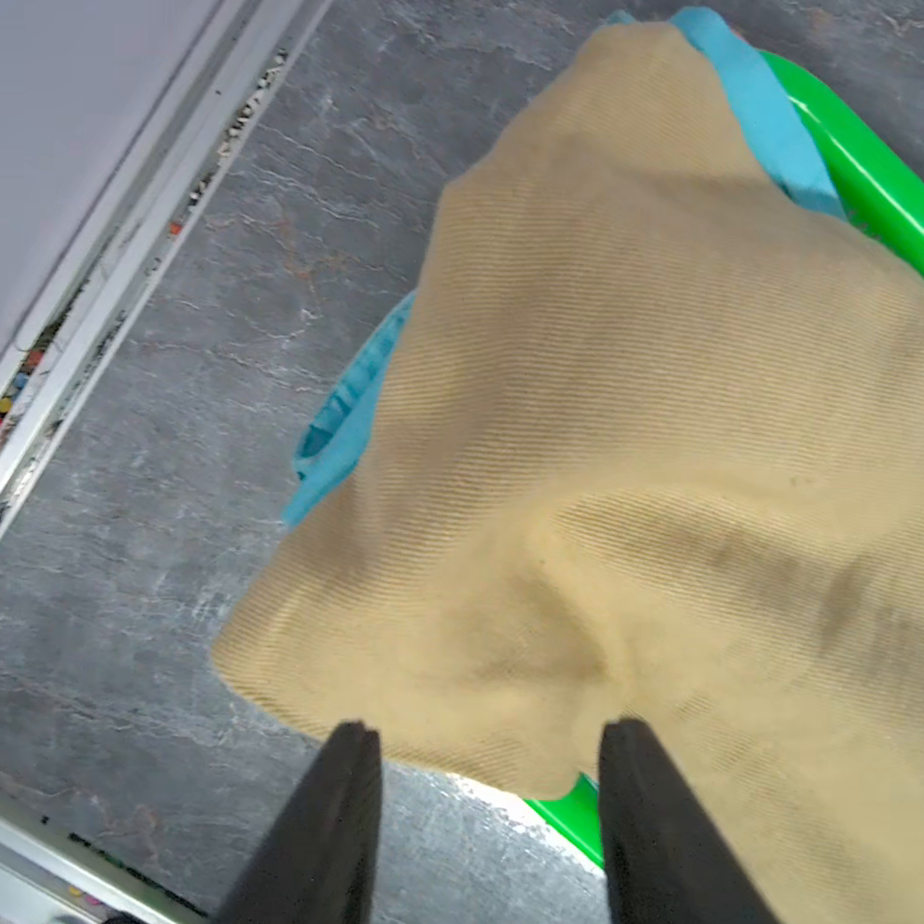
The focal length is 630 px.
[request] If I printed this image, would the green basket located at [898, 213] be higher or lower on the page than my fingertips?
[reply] Higher.
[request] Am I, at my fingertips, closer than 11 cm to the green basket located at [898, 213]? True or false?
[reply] False.
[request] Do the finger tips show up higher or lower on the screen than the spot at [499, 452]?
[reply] Lower.
